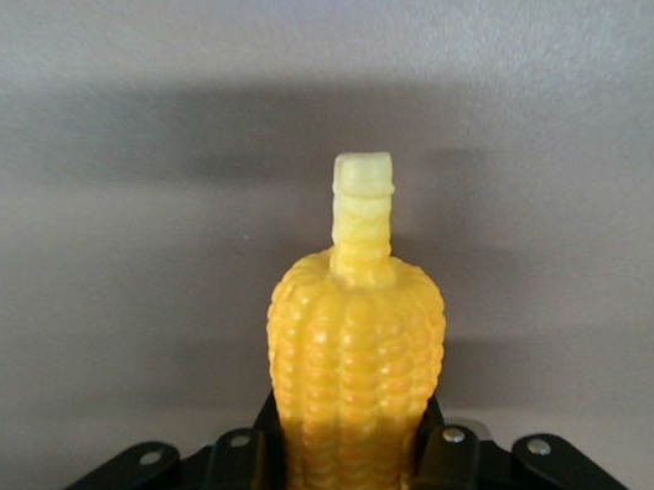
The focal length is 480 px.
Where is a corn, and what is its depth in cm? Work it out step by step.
Position in the image: (354, 313)
Edges: (268, 333), (444, 333)
Span in pixels = 444 - 268 = 176 px
Physical span ~ 4.7 cm
Distance = focal length * physical span / span in pixels = 480 * 4.7 / 176 = 12.8 cm
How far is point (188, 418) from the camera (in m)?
0.173
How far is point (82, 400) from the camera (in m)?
0.172
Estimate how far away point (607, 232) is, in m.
0.150
